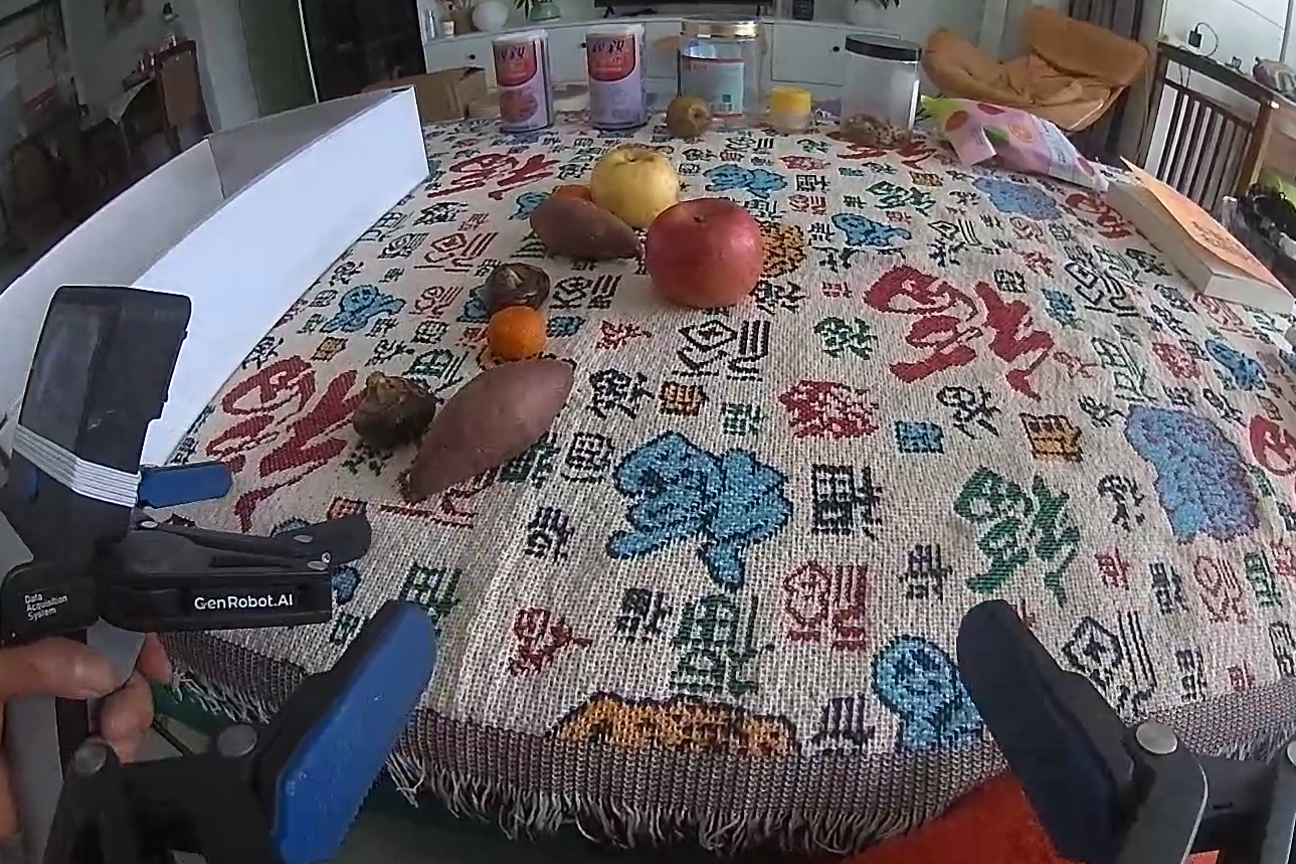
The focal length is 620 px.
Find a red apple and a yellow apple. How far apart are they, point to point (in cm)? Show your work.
Red apple: at (702, 244), depth: about 31.9 cm
Yellow apple: at (634, 177), depth: about 40.6 cm
Gap in the image plane: about 8.9 cm
Depth gap = 40.6 - 31.9 = 8.7 cm
Total distance = sqrt(gap in the image plane^2 + depth gap^2) = sqrt(8.9^2 + 8.7^2) = 12.4 cm
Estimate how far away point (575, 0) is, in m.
2.507
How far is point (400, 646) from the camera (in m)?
0.094
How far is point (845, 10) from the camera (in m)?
2.373
